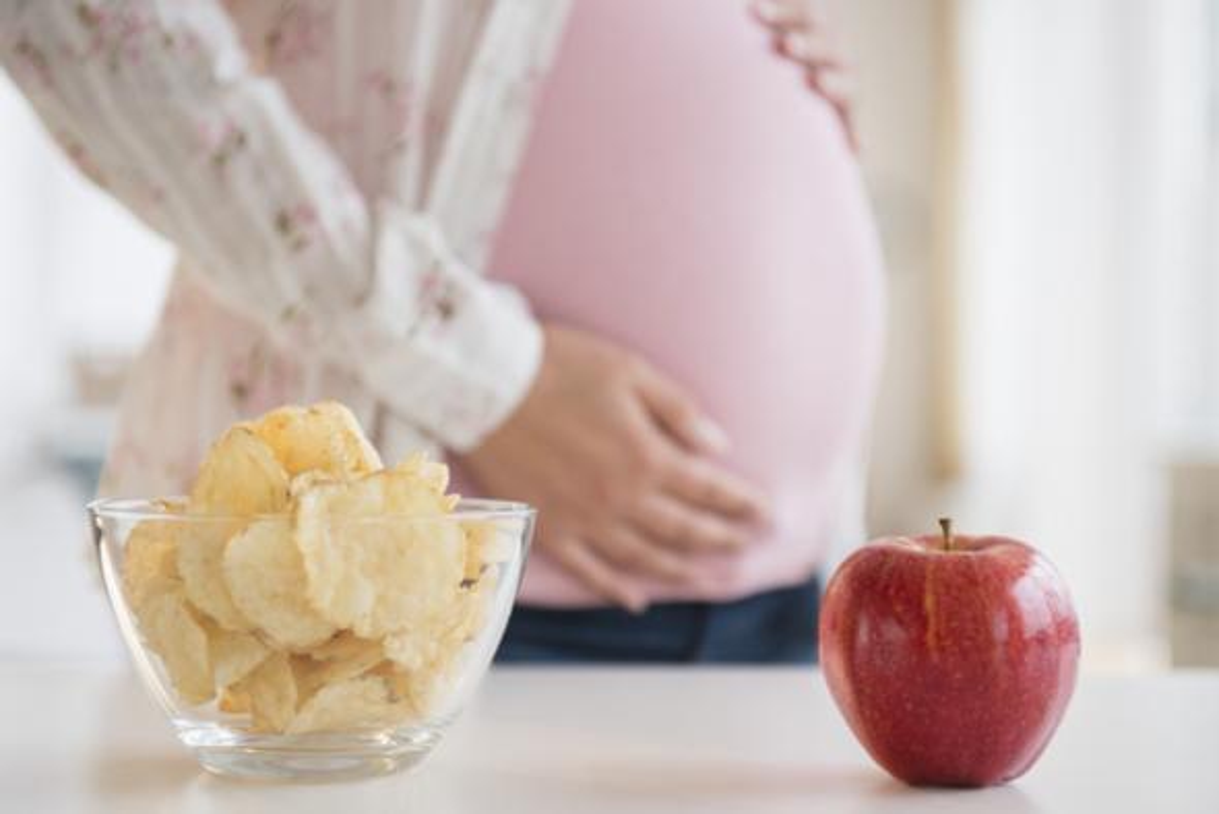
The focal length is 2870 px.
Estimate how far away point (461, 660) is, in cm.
88.3
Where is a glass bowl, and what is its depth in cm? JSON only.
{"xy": [321, 740], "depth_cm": 88.0}
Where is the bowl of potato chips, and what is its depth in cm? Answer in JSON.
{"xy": [313, 598], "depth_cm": 83.3}
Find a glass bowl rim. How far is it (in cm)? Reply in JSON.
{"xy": [184, 517], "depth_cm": 85.2}
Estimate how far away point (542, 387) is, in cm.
126.6
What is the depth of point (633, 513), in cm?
128.0
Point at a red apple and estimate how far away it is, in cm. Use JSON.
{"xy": [949, 655], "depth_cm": 88.4}
